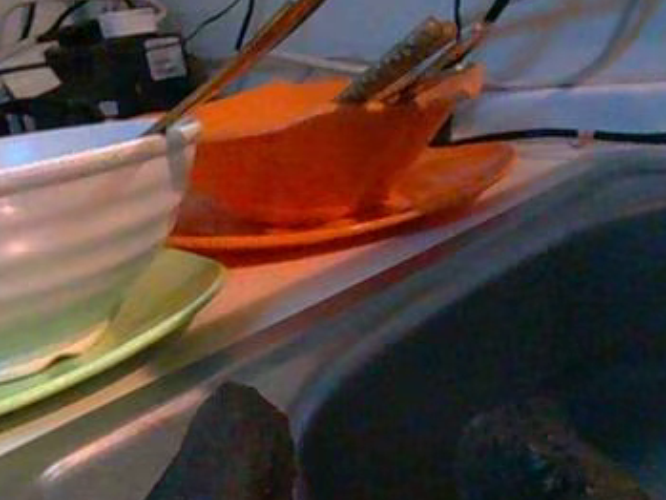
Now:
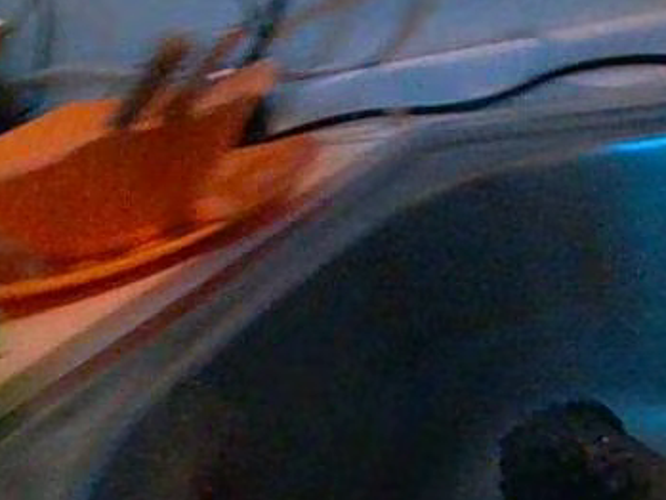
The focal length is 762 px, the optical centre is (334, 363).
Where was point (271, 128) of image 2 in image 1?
[454, 134]
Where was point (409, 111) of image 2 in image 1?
[598, 136]
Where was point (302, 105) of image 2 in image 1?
[488, 116]
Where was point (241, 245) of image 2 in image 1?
[430, 236]
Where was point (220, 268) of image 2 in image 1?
[410, 254]
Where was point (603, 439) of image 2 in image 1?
on the gripper
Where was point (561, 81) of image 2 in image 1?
out of view
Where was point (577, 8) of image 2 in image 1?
out of view
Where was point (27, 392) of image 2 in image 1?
[236, 334]
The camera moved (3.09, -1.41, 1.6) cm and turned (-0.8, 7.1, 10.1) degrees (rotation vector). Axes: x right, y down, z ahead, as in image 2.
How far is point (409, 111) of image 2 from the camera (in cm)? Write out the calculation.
In image 1: (598, 136)
Lens distortion: small
Without the rotation = (598, 136) rotated by (0.8, -7.1, -10.1) degrees = (454, 98)
Disparity in x = 454 - 409 = 45 px
Pixels from centre = 454 - 334 = 120 px
Depth = (focal length · move right - pixels from centre · move ahead) / disparity = (762 · 3.09 - 120 · 1.6) / 45 = (2354.58 - 192) / 45 = 2162.58 / 45 = 48.1 cm
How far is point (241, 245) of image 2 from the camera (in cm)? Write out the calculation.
In image 1: (430, 236)
Lens distortion: small
Without the rotation = (430, 236) rotated by (0.8, -7.1, -10.1) degrees = (311, 219)
Disparity in x = 311 - 241 = 70 px
Pixels from centre = 311 - 334 = -23 px
Depth = (focal length · move right - pixels from centre · move ahead) / disparity = (762 · 3.09 - (-23) · 1.6) / 70 = (2354.58 - (-36.8)) / 70 = 2391.38 / 70 = 34.2 cm
